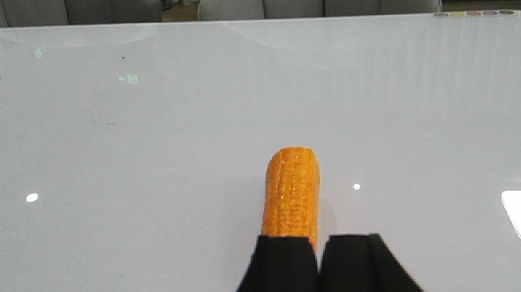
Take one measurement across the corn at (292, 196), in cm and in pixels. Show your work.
Actual span ≈ 3.8 cm
Edge pixels: (266, 194), (317, 198)
Span in the image = √((317 - 266)² + (198 - 194)²) = 51 px
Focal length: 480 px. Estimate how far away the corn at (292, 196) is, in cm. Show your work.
Depth = focal length · actual span / span in the image = 480 · 3.8 / 51 = 35.8 cm
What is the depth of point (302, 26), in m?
0.84
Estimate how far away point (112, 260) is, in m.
0.36
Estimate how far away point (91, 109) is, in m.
0.58
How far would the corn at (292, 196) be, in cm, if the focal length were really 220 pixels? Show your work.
Depth = focal length · actual span / span in the image = 220 · 3.8 / 51 = 16.4 cm
